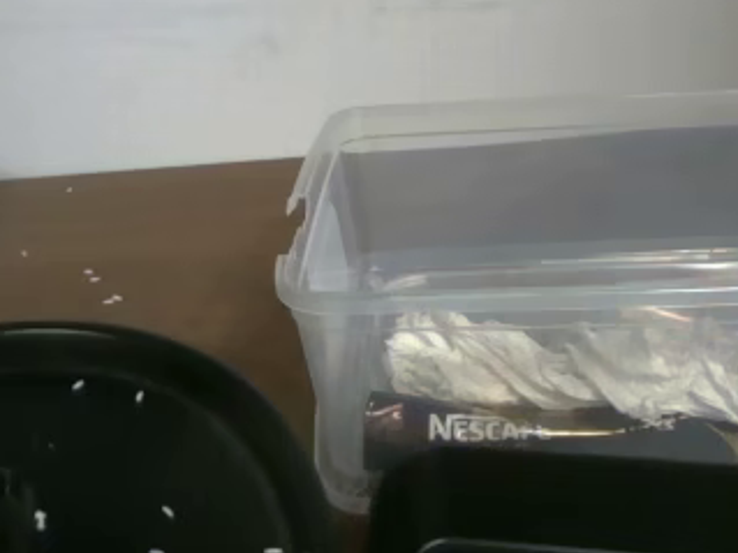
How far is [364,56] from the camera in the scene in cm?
59.0

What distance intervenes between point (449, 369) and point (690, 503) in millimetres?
99

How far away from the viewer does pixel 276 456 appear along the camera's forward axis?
323mm

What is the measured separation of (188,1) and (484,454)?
0.439 metres

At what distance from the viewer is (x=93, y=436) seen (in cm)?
35.8

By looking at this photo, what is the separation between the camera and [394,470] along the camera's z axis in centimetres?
27.3

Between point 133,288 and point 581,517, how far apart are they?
311 mm

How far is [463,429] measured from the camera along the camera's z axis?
0.980 ft

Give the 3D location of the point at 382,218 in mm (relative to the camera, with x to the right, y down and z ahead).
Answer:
(8, -34, 437)

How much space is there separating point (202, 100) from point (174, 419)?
32.9 centimetres

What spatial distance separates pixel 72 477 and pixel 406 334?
0.553 ft

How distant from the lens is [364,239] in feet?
1.442

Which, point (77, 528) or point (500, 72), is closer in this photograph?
point (77, 528)

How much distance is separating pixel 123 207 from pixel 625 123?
37.3cm

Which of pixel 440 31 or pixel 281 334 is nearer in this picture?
pixel 281 334

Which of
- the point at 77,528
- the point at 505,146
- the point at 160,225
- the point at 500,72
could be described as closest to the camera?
the point at 77,528

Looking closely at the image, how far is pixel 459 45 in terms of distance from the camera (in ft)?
1.922

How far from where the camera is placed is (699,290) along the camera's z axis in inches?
9.60

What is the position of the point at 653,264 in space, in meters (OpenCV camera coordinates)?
(0.170, -0.007, 0.443)

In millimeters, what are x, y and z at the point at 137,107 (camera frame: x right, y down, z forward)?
(-189, -139, 613)

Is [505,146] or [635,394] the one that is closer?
[635,394]

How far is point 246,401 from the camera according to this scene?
349 mm

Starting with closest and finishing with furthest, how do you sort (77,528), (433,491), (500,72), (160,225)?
(433,491), (77,528), (160,225), (500,72)
